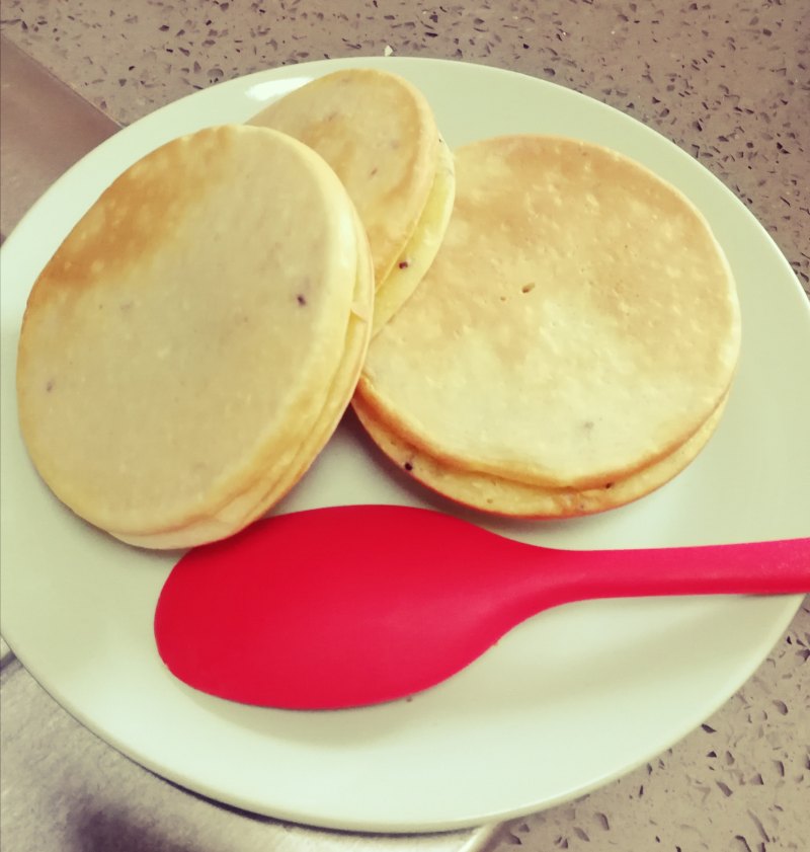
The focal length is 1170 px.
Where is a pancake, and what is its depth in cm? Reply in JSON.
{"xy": [196, 338], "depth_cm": 29.7}
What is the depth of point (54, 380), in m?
0.313
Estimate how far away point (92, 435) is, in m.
0.303
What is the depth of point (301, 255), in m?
0.291
